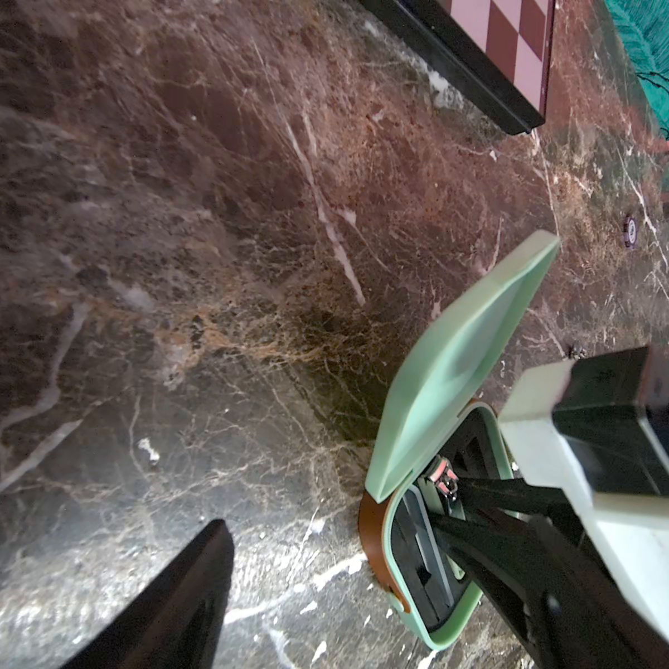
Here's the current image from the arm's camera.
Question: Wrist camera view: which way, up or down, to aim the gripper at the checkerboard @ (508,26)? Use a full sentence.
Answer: In image space, the end effector points at the checkerboard after moving up.

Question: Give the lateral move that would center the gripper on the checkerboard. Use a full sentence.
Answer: In the left-right direction, the checkerboard is displaced from the claw by 8.0 centimeters to the right.

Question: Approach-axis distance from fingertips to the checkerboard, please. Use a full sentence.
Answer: The remaining forward travel before the fingers are even with the checkerboard is 21.3 centimeters.

